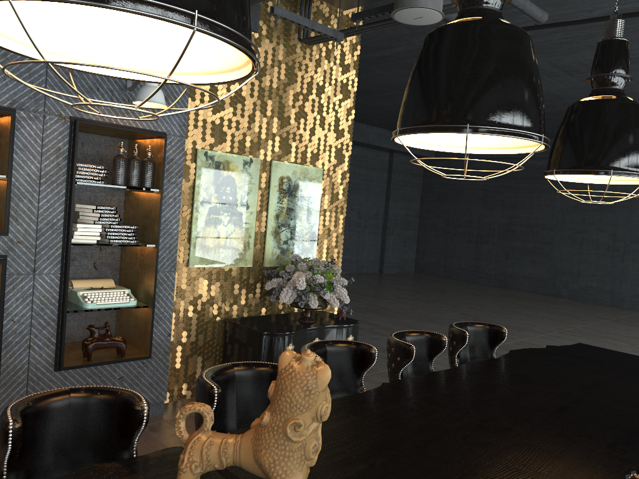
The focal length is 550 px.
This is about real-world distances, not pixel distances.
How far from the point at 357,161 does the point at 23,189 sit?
13.2 m

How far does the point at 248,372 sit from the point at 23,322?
2122 millimetres

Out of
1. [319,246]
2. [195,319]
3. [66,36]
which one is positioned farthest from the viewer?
[319,246]

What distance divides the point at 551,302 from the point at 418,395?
12.3 m

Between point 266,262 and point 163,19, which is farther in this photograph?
point 266,262

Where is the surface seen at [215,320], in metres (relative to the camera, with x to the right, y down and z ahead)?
(-0.99, 0.82, 5.27)

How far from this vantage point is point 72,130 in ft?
13.0

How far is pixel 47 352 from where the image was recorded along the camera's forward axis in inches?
157

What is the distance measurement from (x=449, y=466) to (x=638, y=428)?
4.02ft

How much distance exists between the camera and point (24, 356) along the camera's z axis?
12.7 feet

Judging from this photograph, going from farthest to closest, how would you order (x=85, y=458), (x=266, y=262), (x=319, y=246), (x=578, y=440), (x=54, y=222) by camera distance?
(x=319, y=246)
(x=266, y=262)
(x=54, y=222)
(x=578, y=440)
(x=85, y=458)

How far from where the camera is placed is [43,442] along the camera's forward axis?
1994 mm

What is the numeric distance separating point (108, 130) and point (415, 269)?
601 inches

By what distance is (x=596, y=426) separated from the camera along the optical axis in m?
2.69

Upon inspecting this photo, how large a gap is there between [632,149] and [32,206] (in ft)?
12.4

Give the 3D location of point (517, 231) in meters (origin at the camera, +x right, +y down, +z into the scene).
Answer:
(5.74, -0.08, 16.07)

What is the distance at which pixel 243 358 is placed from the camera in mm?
5094

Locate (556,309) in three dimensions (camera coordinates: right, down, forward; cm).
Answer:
(551, 176, 1284)

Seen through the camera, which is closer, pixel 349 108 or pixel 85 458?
pixel 85 458

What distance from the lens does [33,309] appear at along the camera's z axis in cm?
389

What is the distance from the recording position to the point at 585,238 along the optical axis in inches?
579

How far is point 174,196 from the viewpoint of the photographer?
15.0ft

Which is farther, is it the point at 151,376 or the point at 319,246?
the point at 319,246
